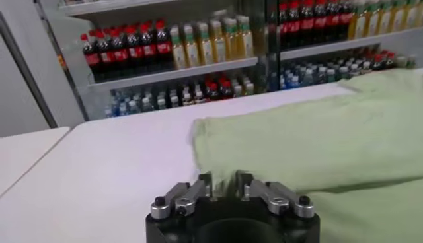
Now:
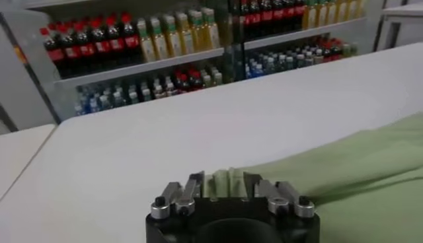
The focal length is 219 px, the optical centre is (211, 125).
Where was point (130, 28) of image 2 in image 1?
[163, 34]
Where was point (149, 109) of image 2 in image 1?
[166, 118]
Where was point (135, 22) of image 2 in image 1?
[169, 29]
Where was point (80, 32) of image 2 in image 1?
[116, 38]
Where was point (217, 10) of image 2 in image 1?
[254, 18]
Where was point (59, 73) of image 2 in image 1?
[93, 77]
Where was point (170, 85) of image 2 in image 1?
[199, 94]
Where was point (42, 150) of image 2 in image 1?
[49, 154]
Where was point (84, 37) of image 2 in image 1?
[119, 43]
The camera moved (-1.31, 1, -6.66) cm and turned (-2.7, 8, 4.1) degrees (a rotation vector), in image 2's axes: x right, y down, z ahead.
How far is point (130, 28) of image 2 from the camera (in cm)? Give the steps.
In image 1: (163, 34)
Lens distortion: small
With the camera's turn undone = (163, 34) rotated by (2.7, -8, -4.1) degrees = (121, 22)
Disparity in x = 121 - 130 = -9 px, too small to triangulate
Estimated depth ≈ 105.6 cm
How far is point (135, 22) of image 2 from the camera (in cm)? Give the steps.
In image 1: (169, 29)
Lens distortion: small
With the camera's turn undone = (169, 29) rotated by (2.7, -8, -4.1) degrees = (127, 17)
Disparity in x = 127 - 135 = -8 px, too small to triangulate
Estimated depth ≈ 111.9 cm
